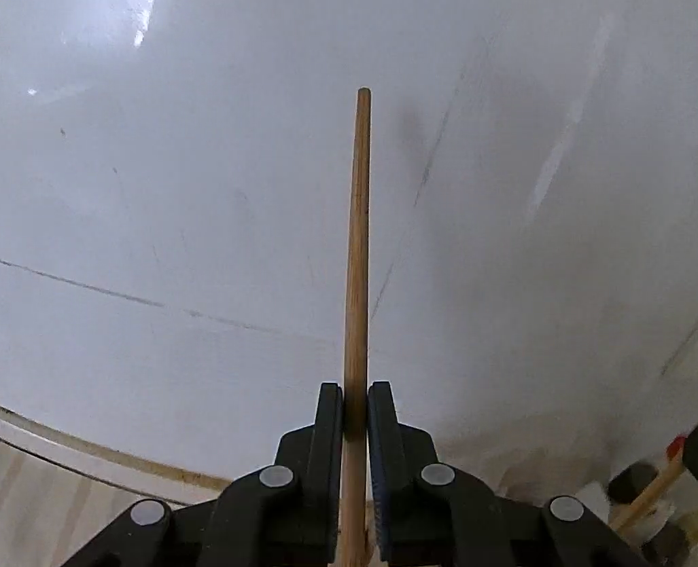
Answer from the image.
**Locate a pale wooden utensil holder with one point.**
I don't see any pale wooden utensil holder in this image.

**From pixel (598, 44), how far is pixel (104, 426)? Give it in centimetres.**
42.3 centimeters.

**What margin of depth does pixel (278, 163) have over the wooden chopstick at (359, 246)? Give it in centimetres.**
5.1 centimeters.

